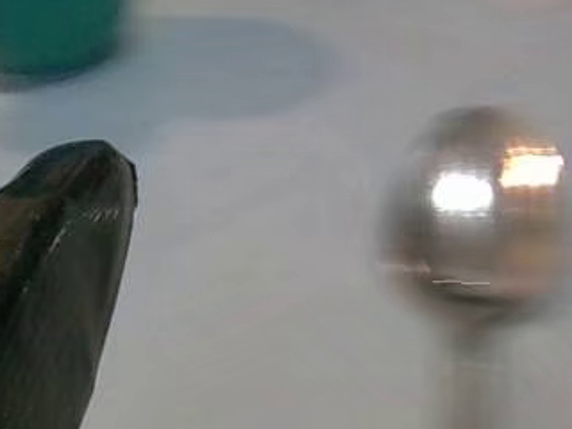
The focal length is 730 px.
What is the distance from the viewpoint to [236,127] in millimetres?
245

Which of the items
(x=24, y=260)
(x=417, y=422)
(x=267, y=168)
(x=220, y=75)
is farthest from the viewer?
(x=220, y=75)

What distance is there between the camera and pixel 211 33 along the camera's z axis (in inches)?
11.87

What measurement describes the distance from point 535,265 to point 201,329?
0.09m

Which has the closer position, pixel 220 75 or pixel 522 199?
pixel 522 199

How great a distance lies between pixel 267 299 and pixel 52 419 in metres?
0.11

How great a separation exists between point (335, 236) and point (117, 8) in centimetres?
12.8

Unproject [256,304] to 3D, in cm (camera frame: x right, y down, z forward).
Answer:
(-0.7, 2.2, 18.3)

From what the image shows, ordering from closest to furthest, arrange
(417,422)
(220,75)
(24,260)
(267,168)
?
1. (24,260)
2. (417,422)
3. (267,168)
4. (220,75)

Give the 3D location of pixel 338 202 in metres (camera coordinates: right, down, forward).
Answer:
(0.016, -0.004, 0.214)

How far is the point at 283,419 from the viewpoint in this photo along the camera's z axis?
0.521ft

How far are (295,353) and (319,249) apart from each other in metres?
0.04

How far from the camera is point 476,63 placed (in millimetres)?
282

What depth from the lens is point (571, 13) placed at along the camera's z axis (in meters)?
0.32

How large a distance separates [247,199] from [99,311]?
128mm

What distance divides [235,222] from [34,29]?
105mm

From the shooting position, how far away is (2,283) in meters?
0.07

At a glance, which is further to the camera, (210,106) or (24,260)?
(210,106)

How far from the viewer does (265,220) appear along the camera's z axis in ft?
0.68

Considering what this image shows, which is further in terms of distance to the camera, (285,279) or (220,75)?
(220,75)

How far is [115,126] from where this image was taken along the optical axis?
24.3 centimetres

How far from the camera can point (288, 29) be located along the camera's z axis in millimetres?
304

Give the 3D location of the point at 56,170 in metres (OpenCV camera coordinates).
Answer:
(-0.027, -0.005, 0.085)
